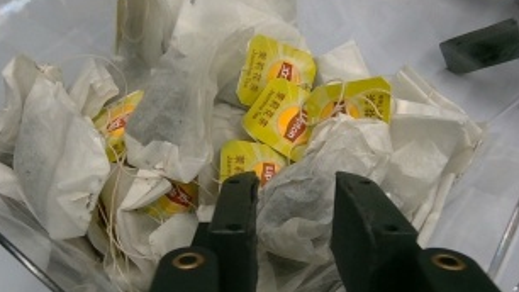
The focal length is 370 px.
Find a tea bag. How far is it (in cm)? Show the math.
Location: (60, 167)
Opposite edges: (47, 230), (74, 102)
Size in the image = sqrt((74 - 47)^2 + (230 - 102)^2) = 131 px
Physical size: about 4.3 cm
Depth = focal length * physical size / size in the image = 370 * 4.3 / 131 = 12.1 cm
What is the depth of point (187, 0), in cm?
13.4
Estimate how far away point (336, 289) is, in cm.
10.9
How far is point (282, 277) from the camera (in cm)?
10.8
